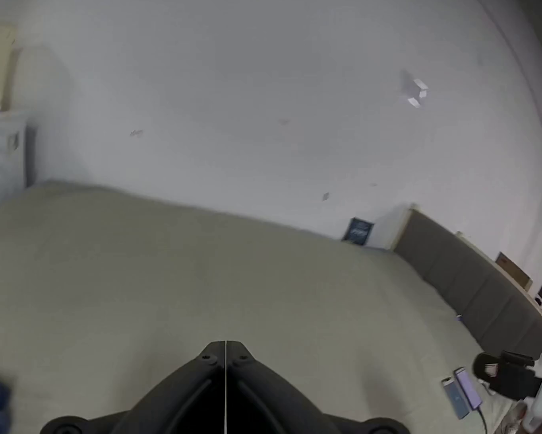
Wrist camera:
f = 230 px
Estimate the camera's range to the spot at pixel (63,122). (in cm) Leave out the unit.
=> 71.4
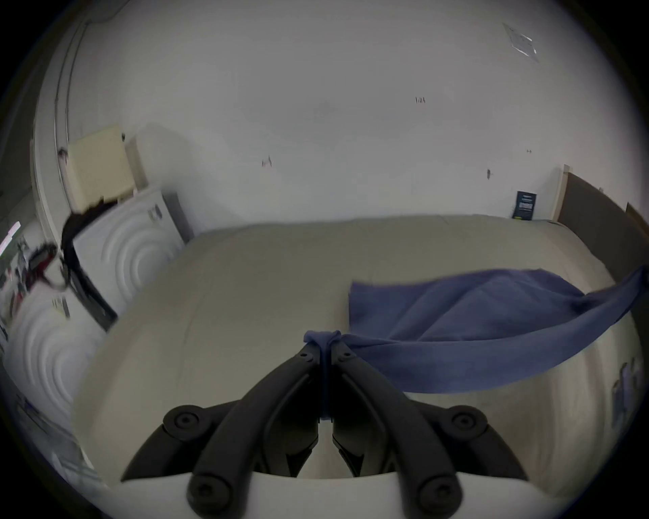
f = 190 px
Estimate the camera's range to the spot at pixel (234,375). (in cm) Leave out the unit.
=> 26.4
